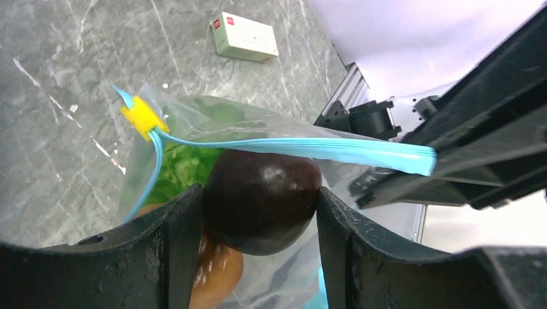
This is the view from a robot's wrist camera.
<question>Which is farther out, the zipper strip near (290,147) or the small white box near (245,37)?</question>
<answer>the small white box</answer>
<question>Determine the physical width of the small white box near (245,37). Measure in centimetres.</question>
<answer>6.5cm</answer>
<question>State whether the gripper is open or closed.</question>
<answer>Closed around an object</answer>
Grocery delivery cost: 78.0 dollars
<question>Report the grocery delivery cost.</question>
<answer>The grocery delivery cost is 78.0 dollars.</answer>
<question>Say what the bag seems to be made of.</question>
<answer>It seems to be made of clear plastic.</answer>
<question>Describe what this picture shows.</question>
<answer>A black gripper holds a dark, rounded object at the opening of a clear zip bag with other items inside, on a grey marble-patterned surface with a small box nearby.</answer>
